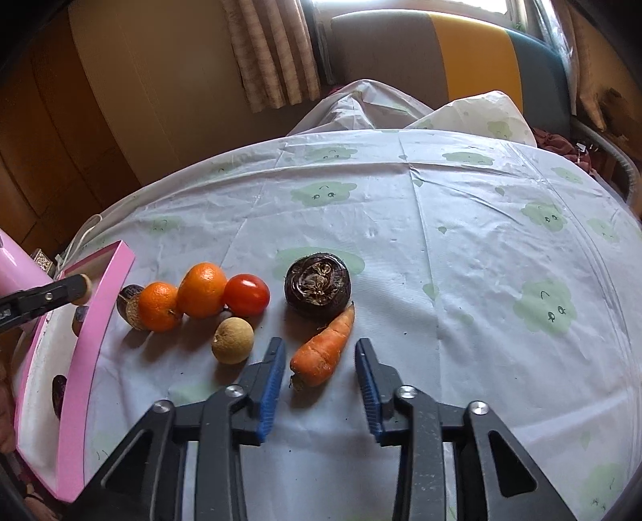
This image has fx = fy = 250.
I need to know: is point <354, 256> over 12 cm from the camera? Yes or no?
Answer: yes
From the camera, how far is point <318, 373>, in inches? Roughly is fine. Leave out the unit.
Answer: 5
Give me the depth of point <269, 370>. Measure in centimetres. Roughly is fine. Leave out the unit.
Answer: 10
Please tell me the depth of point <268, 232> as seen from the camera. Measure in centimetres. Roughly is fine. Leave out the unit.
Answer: 22
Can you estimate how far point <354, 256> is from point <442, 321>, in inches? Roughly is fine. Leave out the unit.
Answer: 3
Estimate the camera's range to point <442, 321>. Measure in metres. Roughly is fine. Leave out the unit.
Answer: 0.13
